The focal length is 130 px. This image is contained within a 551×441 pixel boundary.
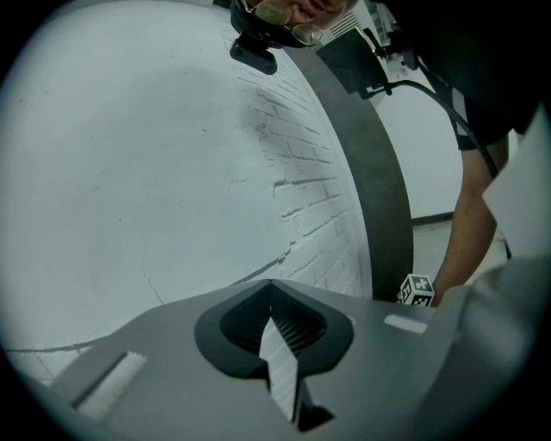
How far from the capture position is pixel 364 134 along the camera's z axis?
40.9 cm

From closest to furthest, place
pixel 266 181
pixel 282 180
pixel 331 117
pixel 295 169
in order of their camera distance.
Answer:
pixel 266 181 → pixel 282 180 → pixel 295 169 → pixel 331 117

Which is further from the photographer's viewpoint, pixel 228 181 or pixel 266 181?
pixel 266 181

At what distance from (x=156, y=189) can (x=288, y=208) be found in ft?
0.713

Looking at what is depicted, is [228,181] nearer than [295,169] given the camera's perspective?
Yes

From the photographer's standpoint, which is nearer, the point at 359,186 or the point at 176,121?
the point at 176,121

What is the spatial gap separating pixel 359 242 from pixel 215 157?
64.1 cm

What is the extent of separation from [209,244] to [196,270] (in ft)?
0.120

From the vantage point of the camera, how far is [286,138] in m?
0.288

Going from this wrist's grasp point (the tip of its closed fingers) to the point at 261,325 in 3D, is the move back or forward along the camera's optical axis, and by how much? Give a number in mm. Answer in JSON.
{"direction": "back", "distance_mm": 21}

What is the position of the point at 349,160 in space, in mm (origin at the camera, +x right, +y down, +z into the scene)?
(321, -258, 487)

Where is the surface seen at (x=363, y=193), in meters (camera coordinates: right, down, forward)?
(0.375, -0.114, 0.485)

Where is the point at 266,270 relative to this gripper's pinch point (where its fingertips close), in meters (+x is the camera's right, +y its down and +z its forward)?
(-0.023, 0.030, 0.095)

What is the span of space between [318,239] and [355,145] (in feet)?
1.460

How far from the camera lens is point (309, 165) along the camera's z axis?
0.338 m

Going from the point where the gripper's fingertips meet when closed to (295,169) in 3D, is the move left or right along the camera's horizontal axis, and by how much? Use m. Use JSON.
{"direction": "right", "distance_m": 0.040}

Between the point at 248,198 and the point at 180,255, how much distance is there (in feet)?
0.403

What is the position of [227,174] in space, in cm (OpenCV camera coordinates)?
(-7.1, -6.8, 17.9)

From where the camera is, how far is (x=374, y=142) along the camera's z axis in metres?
0.391

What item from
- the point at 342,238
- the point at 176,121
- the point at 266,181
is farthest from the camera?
the point at 342,238

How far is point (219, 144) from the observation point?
0.571ft

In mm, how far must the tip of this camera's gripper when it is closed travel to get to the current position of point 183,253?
117

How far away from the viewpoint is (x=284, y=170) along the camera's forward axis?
0.266m

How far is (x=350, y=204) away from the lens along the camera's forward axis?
52.5 cm

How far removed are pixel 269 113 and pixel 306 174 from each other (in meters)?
0.180

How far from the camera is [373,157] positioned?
416 millimetres

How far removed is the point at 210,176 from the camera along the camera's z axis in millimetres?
162
